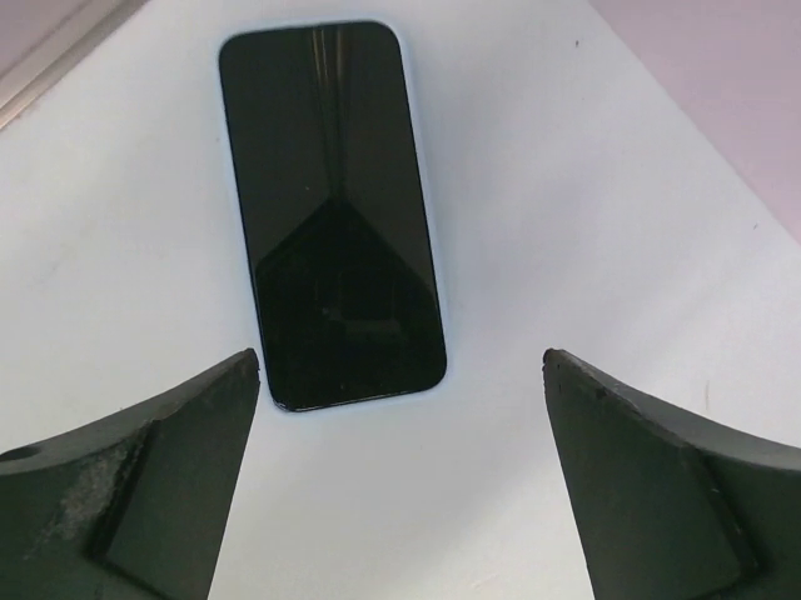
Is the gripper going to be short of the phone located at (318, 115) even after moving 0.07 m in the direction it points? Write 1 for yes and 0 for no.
1
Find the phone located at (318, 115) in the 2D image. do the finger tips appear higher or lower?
Lower.
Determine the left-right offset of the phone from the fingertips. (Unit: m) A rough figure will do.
Left by 0.03 m.
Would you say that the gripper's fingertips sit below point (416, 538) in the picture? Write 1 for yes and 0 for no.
0.
